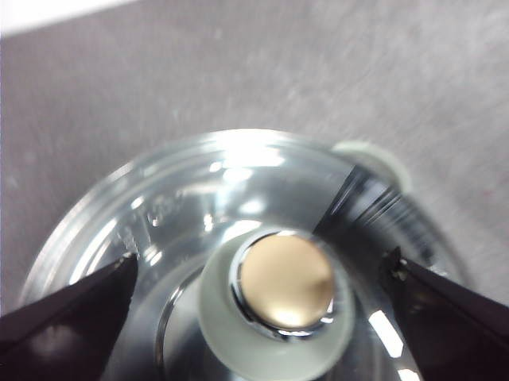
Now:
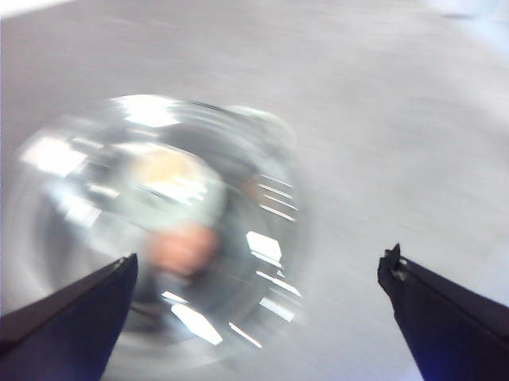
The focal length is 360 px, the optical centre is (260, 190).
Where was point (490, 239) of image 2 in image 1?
out of view
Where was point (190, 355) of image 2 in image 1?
on the gripper
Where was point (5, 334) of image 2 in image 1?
on the gripper
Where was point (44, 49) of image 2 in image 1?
[113, 68]
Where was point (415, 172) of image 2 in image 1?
out of view
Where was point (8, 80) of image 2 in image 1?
[71, 105]
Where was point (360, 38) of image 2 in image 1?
[478, 52]
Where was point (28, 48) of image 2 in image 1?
[95, 67]
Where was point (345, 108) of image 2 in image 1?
[472, 140]
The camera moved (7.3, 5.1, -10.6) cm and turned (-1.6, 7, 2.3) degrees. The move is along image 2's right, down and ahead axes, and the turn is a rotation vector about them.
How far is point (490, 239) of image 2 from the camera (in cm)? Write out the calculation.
Same point in image 1: out of view, so can't triangulate
Depth by eye ≈ 53.4 cm
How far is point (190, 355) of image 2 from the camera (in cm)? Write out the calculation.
Same point in image 1: it moves with the camera, so can't triangulate
Depth by eye ≈ 7.4 cm
